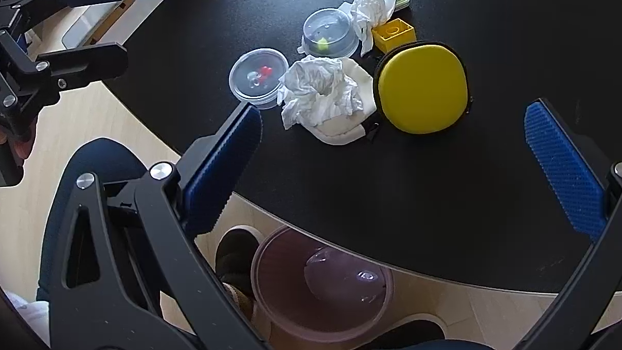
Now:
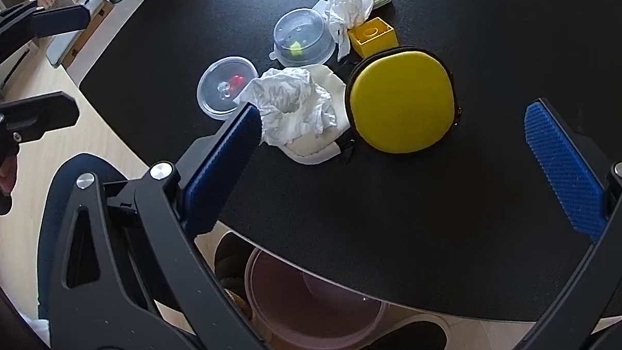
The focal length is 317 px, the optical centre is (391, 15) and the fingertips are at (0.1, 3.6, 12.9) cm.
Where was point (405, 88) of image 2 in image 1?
[427, 75]
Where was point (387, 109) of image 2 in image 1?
[410, 94]
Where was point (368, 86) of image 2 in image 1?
[394, 73]
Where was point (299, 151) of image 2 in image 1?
[327, 132]
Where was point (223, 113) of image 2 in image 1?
[254, 98]
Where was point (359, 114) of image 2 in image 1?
[386, 97]
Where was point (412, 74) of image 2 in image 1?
[433, 64]
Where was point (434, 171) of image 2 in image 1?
[449, 152]
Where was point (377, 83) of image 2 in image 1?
[402, 71]
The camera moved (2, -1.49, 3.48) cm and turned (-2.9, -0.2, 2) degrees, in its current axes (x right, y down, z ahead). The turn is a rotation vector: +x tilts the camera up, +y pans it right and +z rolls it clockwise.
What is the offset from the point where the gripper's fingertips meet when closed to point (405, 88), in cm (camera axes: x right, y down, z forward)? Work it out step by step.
In image 1: (427, 75)
Lens distortion: small
With the camera's turn undone = (427, 75) rotated by (2.9, 0.2, -2) degrees = (430, 57)
Parallax in y = 57 - 88 = -31 px
Pixels from centre = 57 - 15 = 42 px
Depth = (focal length × move down - pixels from centre × move ahead) / parallax = (317 × (-1.49) - 42 × 3.48) / (-31) = (-472.33 - 146.16) / (-31) = -618.49 / (-31) = 20.0 cm
Right of the camera = (x - centre x) × depth / focal length = (405 - 391) × 20.0 / 317 = 0.9 cm
Down from the camera = (y - centre y) × depth / focal length = (88 - 15) × 20.0 / 317 = 4.6 cm
From the fingertips = (right, down, depth) - fingertips = (0.9, 4.6, 20.0) - (0.1, 3.6, 12.9) = (0.8, 1.0, 7.1) cm
Would the fingertips close on that exact spot? no
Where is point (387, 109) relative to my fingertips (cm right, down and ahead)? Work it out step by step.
In image 1: (410, 94)
Lens distortion: small
With the camera's turn undone = (410, 94) rotated by (2.9, 0.2, -2) degrees = (413, 76)
Parallax in y = 76 - 109 = -33 px
Pixels from centre = 76 - 15 = 61 px
Depth = (focal length × move down - pixels from centre × move ahead) / parallax = (317 × (-1.49) - 61 × 3.48) / (-33) = (-472.33 - 212.28) / (-33) = -684.61 / (-33) = 20.7 cm
Right of the camera ≈ -0.3 cm
Down from the camera ≈ 6.3 cm
From the fingertips = (right, down, depth) - fingertips = (-0.3, 6.3, 20.7) - (0.1, 3.6, 12.9) = (-0.4, 2.7, 7.8) cm
Would the fingertips close on that exact spot? no
